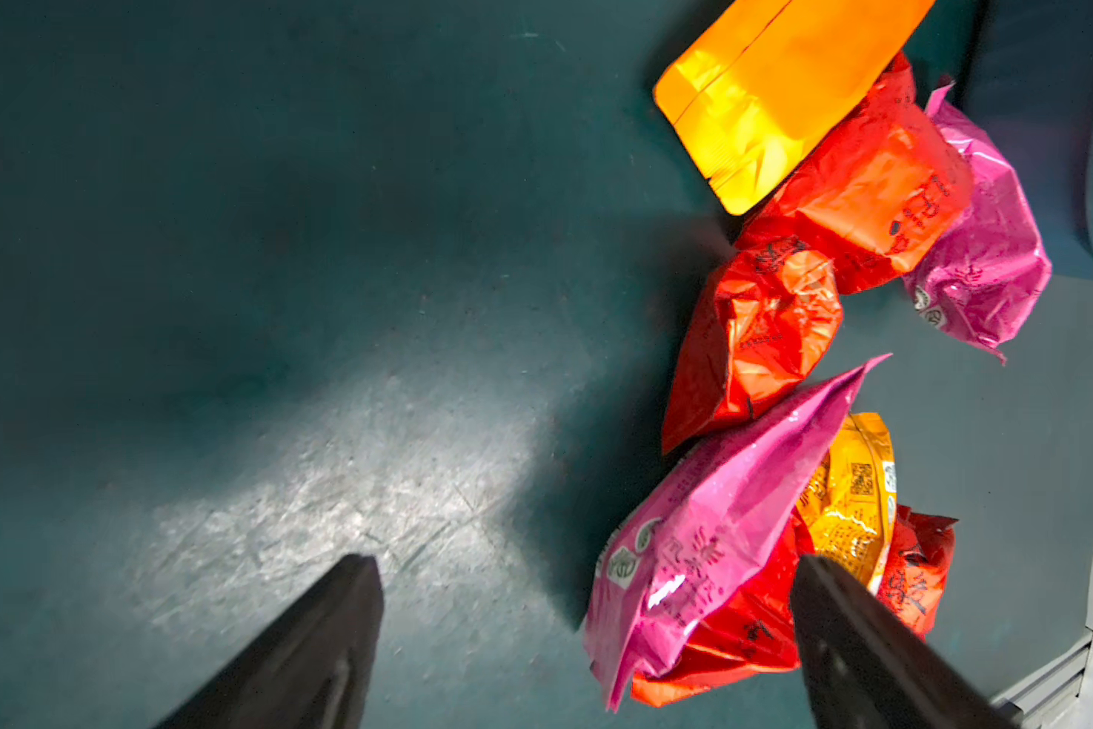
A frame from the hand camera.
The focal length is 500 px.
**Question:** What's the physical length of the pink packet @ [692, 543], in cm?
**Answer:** roughly 12.1 centimeters

